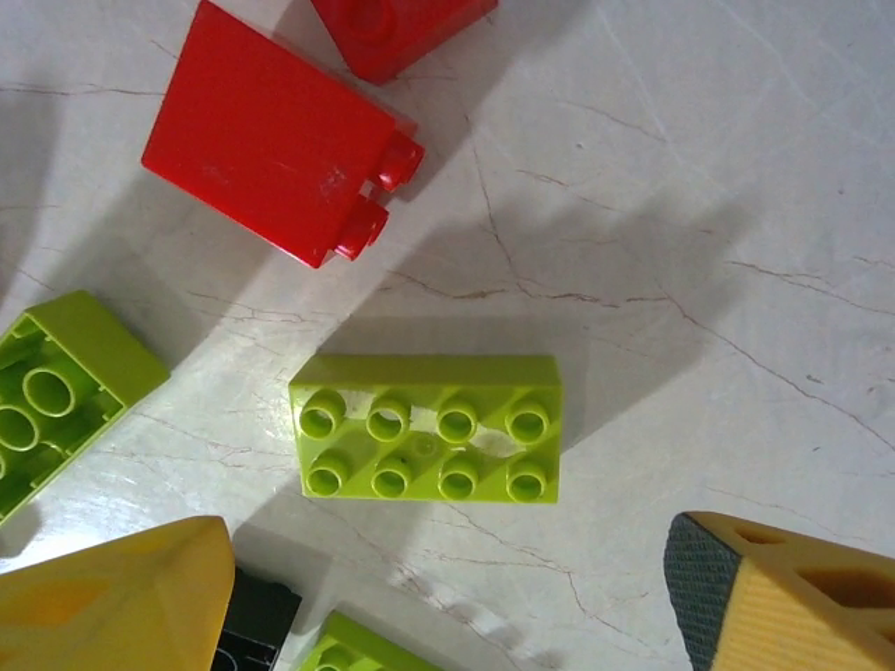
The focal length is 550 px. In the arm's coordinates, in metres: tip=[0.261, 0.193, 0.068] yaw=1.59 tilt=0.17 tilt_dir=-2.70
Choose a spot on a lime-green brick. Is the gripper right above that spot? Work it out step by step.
Lime-green brick: at (425, 428)
Where the gripper would land: (459, 444)
Error right in the picture ≈ -0.008 m
Error up in the picture ≈ 0.002 m
Picture right, in the arm's axes = (cos(yaw), sin(yaw)) = (cos(1.59), sin(1.59)) = (-0.019, 1.000)
Picture up, in the arm's axes = (-sin(yaw), cos(yaw)) = (-1.000, -0.019)
Move = error right × picture right + error up × picture up = -0.008 × (-0.019, 1.000) + 0.002 × (-1.000, -0.019) = (-0.002, -0.008) m
New position = tip + move = (0.261, 0.193) + (-0.002, -0.008) = (0.259, 0.185) m
Length of the move = √((-0.002)² + (-0.008)²) = 0.008 m
Lined up (within 0.02 m)? 0.008 < 0.02, so yes
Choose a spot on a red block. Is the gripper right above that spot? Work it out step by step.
Red block: at (273, 175)
Where the gripper would land: (459, 444)
Error right in the picture ≈ -0.033 m
Error up in the picture ≈ 0.060 m
Picture right, in the arm's axes = (cos(yaw), sin(yaw)) = (cos(1.59), sin(1.59)) = (-0.019, 1.000)
Picture up, in the arm's axes = (-sin(yaw), cos(yaw)) = (-1.000, -0.019)
Move = error right × picture right + error up × picture up = -0.033 × (-0.019, 1.000) + 0.060 × (-1.000, -0.019) = (-0.059, -0.034) m
New position = tip + move = (0.261, 0.193) + (-0.059, -0.034) = (0.202, 0.159) m
Length of the move = √((-0.059)² + (-0.034)²) = 0.068 m
Lined up (within 0.02 m)? 0.068 ≥ 0.02, so no
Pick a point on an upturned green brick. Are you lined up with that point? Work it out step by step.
Upturned green brick: at (62, 392)
Where the gripper would land: (459, 444)
Error right in the picture ≈ -0.099 m
Error up in the picture ≈ 0.009 m
Picture right, in the arm's axes = (cos(yaw), sin(yaw)) = (cos(1.59), sin(1.59)) = (-0.019, 1.000)
Picture up, in the arm's axes = (-sin(yaw), cos(yaw)) = (-1.000, -0.019)
Move = error right × picture right + error up × picture up = -0.099 × (-0.019, 1.000) + 0.009 × (-1.000, -0.019) = (-0.007, -0.099) m
New position = tip + move = (0.261, 0.193) + (-0.007, -0.099) = (0.254, 0.094) m
Length of the move = √((-0.007)² + (-0.099)²) = 0.099 m
Lined up (within 0.02 m)? 0.099 ≥ 0.02, so no
